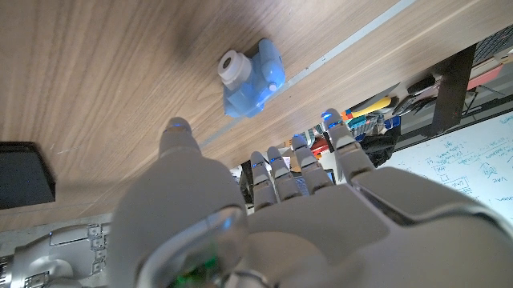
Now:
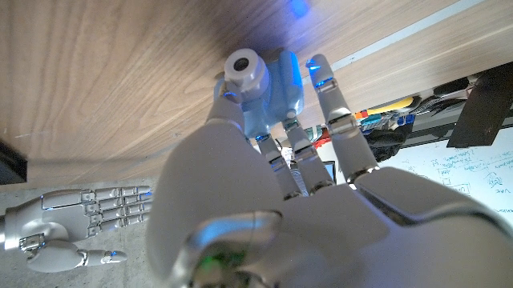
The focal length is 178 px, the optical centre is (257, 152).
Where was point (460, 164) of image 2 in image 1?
[453, 159]
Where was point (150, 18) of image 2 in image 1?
[181, 38]
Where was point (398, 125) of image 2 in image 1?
[387, 129]
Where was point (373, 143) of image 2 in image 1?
[367, 149]
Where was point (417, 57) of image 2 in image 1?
[375, 55]
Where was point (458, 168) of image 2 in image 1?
[452, 163]
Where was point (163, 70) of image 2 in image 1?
[183, 79]
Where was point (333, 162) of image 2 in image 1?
[332, 170]
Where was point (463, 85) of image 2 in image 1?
[431, 82]
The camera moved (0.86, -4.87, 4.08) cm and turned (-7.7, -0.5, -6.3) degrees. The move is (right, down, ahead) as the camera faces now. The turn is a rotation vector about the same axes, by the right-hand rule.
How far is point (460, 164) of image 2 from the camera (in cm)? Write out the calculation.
Same point in image 1: (453, 159)
Lens distortion: small
Without the rotation = (453, 159) rotated by (7.7, 0.5, 6.3) degrees = (455, 157)
Disparity in y = 157 - 164 = -7 px, too small to triangulate
Depth: about 134.4 cm
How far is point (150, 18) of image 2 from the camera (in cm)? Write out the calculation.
Same point in image 1: (181, 38)
Lens distortion: small, but non-square pixels can throw off triangulation
Depth: about 10.8 cm
